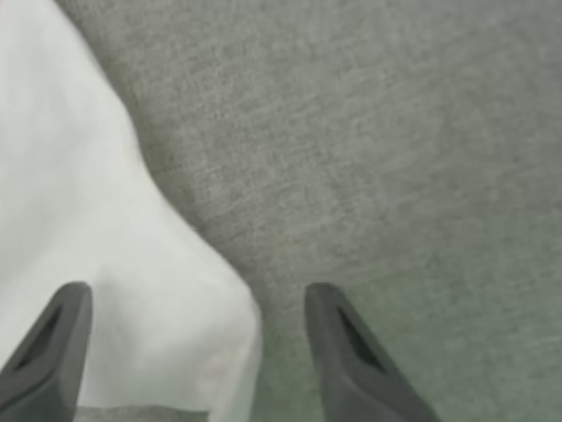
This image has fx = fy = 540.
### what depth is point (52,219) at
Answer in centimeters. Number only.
10.7

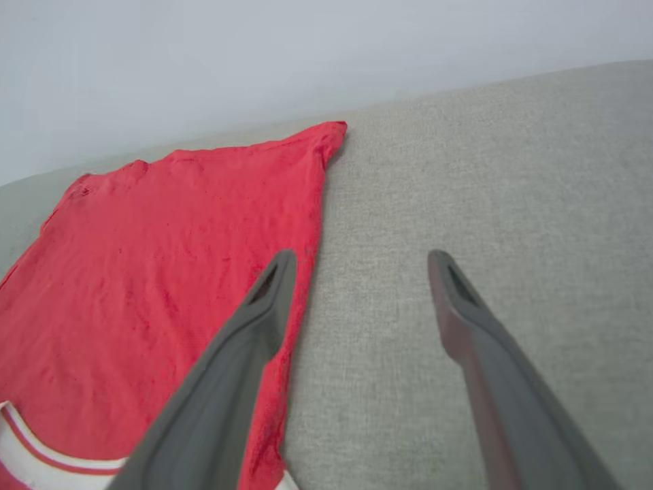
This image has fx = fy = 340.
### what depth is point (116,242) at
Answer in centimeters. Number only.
31.9

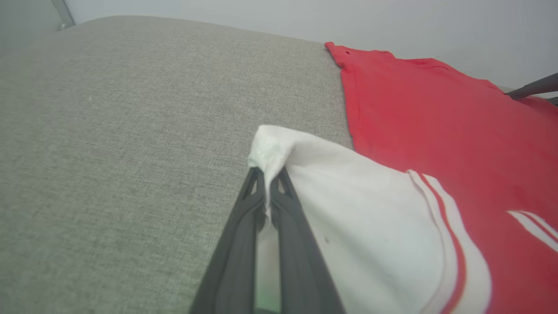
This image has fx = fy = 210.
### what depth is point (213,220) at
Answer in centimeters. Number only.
11.9

